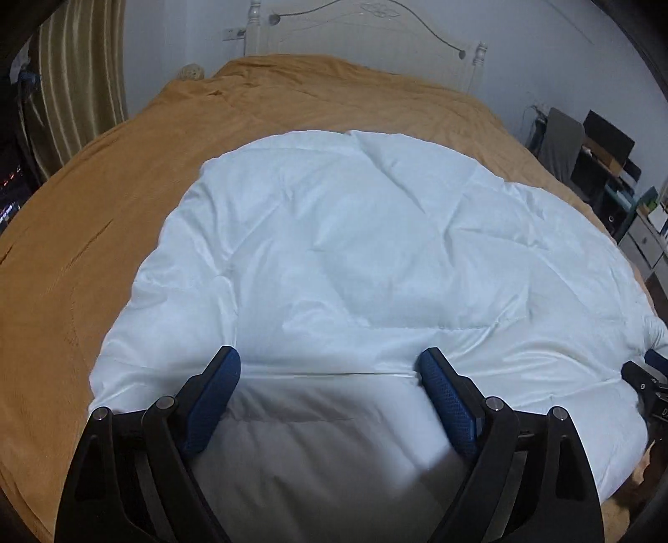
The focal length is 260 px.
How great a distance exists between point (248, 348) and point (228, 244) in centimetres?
5.8

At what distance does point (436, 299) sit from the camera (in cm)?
12.0

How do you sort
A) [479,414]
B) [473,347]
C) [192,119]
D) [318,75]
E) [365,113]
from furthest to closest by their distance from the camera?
[318,75] → [365,113] → [192,119] → [473,347] → [479,414]

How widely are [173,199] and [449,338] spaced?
0.289 metres

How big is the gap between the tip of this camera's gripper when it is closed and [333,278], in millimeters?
36

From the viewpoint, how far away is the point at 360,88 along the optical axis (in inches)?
32.17

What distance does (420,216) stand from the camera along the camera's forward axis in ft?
0.479

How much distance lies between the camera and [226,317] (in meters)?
0.112

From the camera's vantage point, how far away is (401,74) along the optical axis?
1070 millimetres

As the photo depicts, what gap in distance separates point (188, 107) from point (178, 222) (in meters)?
0.589

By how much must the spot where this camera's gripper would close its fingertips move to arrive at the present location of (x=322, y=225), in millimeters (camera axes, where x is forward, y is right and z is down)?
(5, -4, -64)

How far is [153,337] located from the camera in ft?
0.320

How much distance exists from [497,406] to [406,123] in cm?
69.8

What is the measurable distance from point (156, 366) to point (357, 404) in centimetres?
8.8

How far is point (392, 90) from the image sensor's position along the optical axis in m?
0.894

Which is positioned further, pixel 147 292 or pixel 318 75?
pixel 318 75

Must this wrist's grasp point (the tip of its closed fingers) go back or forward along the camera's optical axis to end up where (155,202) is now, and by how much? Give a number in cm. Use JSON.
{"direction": "forward", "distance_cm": 10.0}

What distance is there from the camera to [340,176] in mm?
153

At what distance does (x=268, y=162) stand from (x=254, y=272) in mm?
83

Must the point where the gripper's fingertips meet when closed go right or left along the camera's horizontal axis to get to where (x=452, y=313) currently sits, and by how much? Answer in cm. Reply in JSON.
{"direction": "right", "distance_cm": 6.3}

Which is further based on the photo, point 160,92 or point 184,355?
point 160,92

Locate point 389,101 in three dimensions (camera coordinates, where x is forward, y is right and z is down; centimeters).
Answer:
(73.1, 21.1, -63.1)

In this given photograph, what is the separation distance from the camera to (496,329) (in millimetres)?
120

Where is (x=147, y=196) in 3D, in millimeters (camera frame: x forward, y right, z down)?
(235, -215, -98)

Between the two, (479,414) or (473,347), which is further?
(473,347)

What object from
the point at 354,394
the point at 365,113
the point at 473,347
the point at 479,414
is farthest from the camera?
the point at 365,113

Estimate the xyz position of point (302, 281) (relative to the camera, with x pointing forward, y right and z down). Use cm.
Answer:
(11.9, -1.3, 0.1)
